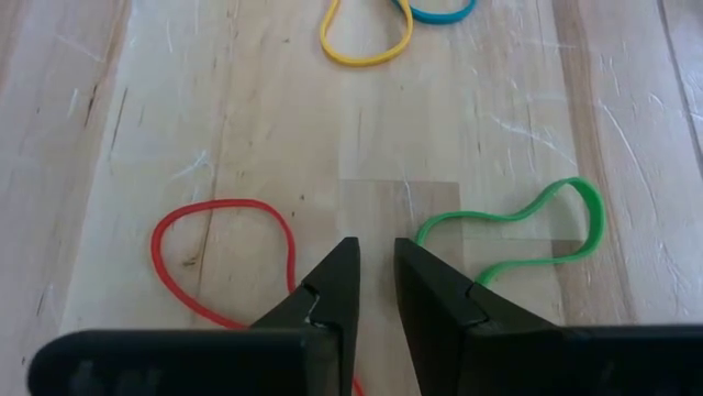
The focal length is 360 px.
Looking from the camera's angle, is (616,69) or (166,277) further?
(616,69)

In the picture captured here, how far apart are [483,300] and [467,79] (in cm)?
9.9

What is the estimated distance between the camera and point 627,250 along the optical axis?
4.74 inches

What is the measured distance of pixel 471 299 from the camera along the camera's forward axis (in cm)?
6.9

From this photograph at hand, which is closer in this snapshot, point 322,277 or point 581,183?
point 322,277

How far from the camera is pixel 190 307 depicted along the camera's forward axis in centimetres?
11.6

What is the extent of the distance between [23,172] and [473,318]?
16.1 cm

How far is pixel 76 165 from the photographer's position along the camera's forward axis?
0.131m

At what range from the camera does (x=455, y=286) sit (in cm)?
7.4

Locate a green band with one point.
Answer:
[527, 232]

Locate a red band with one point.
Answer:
(220, 248)

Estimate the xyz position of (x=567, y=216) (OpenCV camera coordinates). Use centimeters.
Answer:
(7.6, 0.6, 12.4)

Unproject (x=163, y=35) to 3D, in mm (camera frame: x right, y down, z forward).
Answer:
(-77, -67, 146)

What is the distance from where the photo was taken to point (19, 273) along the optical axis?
12.1cm

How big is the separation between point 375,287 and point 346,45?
95 millimetres

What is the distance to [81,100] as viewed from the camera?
139 mm

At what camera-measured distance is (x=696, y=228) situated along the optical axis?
12.2 cm

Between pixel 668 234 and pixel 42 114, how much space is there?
0.767 feet

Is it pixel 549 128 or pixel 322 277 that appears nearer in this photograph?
pixel 322 277
